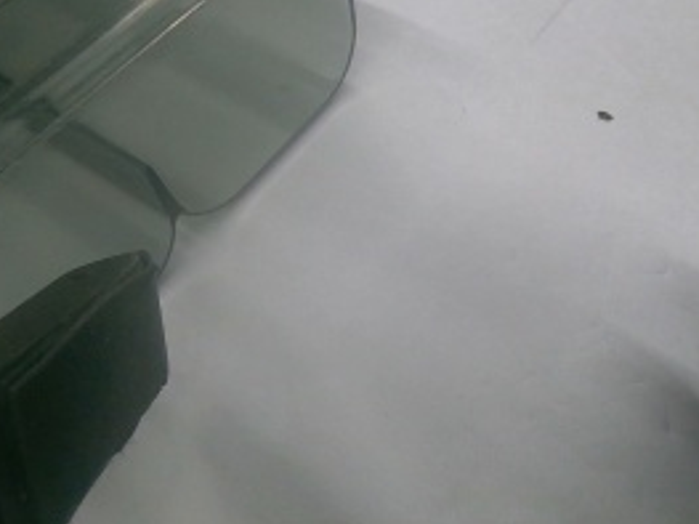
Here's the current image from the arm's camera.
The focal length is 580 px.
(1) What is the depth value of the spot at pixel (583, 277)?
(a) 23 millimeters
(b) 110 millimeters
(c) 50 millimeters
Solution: b
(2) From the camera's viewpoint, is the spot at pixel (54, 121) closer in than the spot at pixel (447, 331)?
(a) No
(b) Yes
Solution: b
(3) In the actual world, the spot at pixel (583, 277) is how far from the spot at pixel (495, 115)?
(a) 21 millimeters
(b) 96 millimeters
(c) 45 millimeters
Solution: c
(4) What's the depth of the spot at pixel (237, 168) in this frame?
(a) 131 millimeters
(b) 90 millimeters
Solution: a
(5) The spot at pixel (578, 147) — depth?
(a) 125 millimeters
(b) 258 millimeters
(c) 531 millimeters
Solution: a
